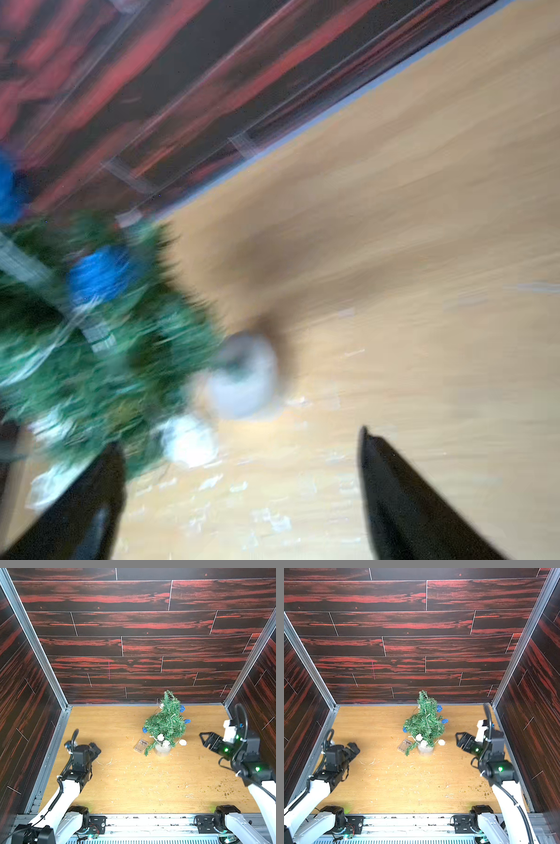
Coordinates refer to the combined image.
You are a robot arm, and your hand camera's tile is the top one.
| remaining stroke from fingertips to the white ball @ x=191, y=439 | 62 millimeters. |
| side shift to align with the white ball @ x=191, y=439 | Left 29 millimeters. |
